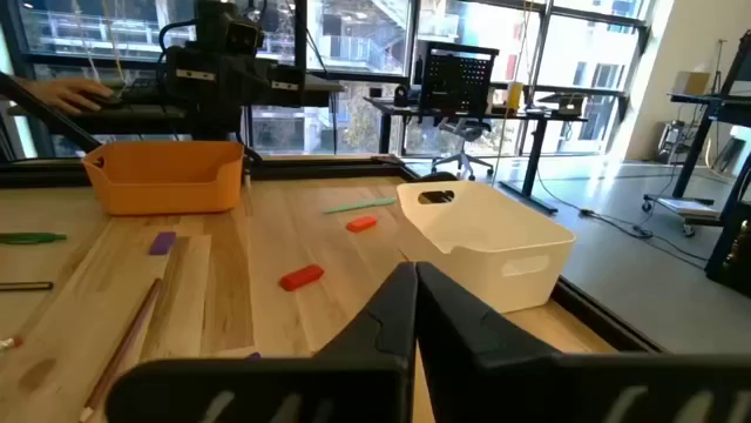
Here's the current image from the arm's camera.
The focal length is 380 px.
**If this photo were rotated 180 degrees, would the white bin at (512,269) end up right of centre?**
no

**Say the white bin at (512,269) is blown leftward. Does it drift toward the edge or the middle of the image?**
the middle

